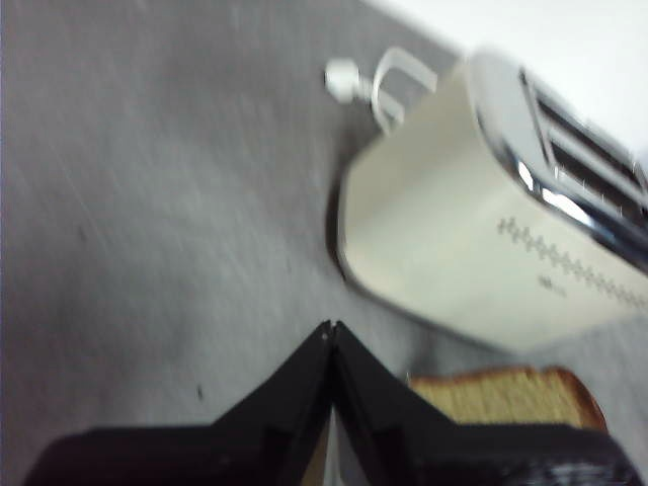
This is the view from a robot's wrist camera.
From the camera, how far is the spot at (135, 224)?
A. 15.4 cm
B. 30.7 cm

B.

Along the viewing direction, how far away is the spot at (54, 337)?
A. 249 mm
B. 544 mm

A.

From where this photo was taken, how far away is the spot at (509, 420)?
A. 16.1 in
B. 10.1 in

B.

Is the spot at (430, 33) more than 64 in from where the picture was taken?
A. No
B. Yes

A.

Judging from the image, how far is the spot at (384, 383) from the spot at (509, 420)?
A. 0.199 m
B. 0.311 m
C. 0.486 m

A.

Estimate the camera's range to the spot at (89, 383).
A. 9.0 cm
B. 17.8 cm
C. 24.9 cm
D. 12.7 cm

C.

